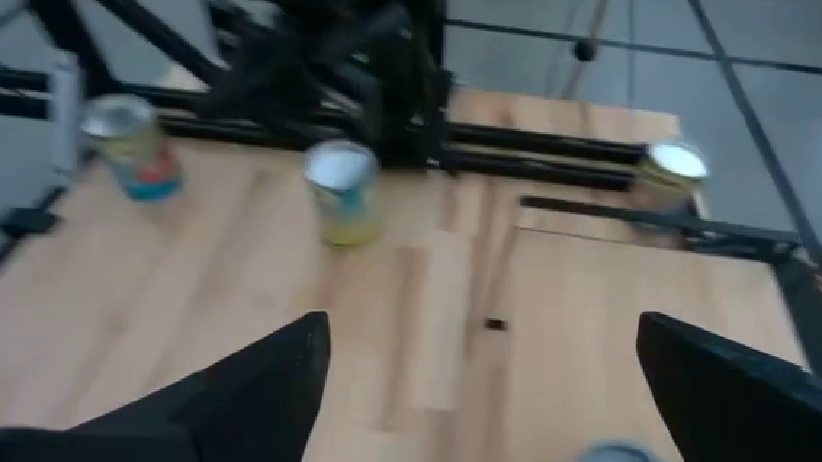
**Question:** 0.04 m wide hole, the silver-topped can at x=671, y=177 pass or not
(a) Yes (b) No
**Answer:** (b) No

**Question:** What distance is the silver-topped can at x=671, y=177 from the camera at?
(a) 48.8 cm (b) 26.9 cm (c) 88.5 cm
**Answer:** (a) 48.8 cm

